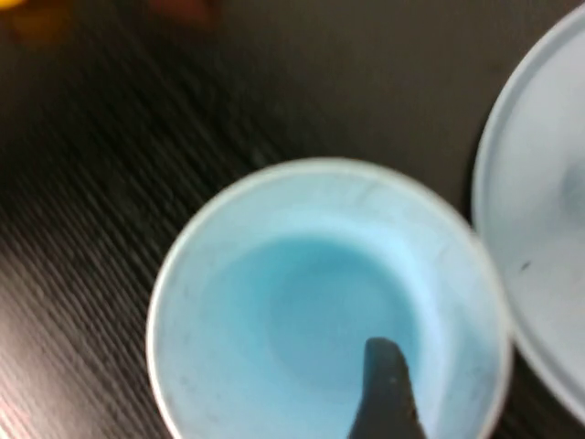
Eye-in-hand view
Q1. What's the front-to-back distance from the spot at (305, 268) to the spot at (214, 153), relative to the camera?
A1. 4 cm

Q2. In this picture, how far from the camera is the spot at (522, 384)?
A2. 23 cm

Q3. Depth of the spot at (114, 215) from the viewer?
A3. 26 cm

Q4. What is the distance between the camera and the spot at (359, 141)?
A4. 25 cm

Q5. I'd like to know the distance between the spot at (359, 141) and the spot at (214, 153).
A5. 7 cm

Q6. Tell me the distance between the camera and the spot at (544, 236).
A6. 24 cm

